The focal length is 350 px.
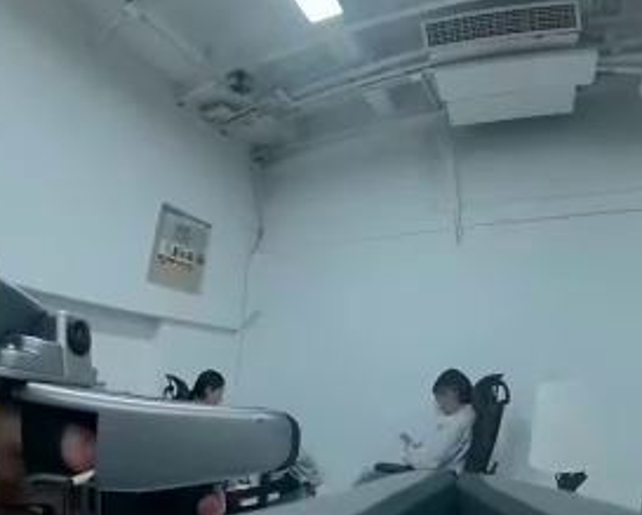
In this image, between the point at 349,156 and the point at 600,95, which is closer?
the point at 600,95

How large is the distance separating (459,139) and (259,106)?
1.32 m

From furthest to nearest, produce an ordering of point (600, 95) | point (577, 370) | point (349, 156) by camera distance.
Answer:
point (349, 156), point (600, 95), point (577, 370)

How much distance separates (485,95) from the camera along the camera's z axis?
169.6 cm

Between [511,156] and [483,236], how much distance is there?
522 millimetres

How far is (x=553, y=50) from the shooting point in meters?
1.34

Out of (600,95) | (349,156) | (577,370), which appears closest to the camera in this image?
(577,370)

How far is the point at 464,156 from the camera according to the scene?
76.85 inches

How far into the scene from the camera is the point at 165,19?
1.83 m

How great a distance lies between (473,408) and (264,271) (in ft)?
5.35

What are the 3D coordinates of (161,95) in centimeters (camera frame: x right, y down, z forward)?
(-92.9, -88.9, 199.0)

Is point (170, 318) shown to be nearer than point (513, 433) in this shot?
No

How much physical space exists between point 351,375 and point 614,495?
1527 millimetres

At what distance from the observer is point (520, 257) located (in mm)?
1623

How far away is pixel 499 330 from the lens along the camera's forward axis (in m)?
1.59

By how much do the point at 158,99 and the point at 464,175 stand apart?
1.77 meters

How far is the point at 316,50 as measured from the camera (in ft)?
6.33

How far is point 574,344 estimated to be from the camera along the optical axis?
1.36 m

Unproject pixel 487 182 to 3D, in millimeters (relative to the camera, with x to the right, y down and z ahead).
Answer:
(910, -445, 1831)

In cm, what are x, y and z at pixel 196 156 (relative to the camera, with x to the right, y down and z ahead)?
(-76.0, -59.7, 220.8)

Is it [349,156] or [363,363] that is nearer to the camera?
[363,363]

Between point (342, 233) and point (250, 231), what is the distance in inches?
27.31

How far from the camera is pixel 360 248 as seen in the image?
7.029 feet
